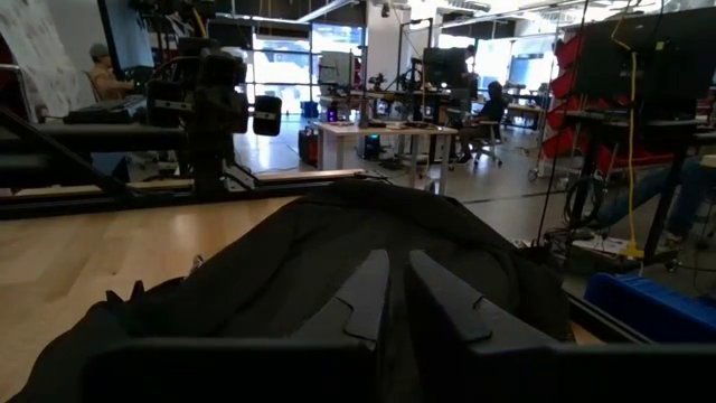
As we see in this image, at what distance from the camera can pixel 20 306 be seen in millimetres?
391

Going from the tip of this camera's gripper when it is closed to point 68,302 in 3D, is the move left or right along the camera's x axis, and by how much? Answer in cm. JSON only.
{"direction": "left", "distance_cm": 33.8}

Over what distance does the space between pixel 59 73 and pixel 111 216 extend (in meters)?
3.150

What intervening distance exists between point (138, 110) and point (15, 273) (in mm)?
773

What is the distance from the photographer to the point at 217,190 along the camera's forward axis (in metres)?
0.707

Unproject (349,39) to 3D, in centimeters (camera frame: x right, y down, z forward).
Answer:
(-17.7, -249.2, 551.4)

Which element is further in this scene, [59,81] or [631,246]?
[59,81]

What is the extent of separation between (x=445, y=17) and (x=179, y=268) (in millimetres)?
6108

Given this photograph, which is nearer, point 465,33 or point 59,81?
point 59,81

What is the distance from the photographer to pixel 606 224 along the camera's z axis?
2644mm

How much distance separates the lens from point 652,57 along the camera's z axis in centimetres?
191.6

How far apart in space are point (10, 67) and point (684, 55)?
3.967 m

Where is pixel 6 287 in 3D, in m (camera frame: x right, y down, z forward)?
(-0.418, 0.098, 0.424)

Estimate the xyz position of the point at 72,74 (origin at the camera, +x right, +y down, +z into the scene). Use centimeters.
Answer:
(-243.0, -108.4, 301.8)

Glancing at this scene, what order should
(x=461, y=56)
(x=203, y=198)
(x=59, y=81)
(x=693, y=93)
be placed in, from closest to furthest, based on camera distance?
(x=203, y=198)
(x=693, y=93)
(x=59, y=81)
(x=461, y=56)

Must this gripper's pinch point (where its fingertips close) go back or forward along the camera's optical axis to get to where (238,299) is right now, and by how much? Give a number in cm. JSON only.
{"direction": "forward", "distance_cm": 22.5}

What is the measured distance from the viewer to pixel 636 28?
1945 mm

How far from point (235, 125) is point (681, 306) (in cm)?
131.4

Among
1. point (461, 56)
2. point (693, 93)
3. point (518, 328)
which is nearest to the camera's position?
point (518, 328)

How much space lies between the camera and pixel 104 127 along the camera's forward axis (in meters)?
1.028

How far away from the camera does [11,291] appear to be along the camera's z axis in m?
0.417

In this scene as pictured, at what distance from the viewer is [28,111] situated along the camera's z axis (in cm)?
246.4

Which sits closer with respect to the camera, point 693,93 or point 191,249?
point 191,249

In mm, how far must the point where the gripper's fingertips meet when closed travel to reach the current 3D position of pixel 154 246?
532

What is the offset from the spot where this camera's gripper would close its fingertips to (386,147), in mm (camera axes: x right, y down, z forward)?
(333, -779, 4821)

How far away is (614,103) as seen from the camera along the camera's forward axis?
2.286 metres

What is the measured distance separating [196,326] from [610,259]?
2.494 metres
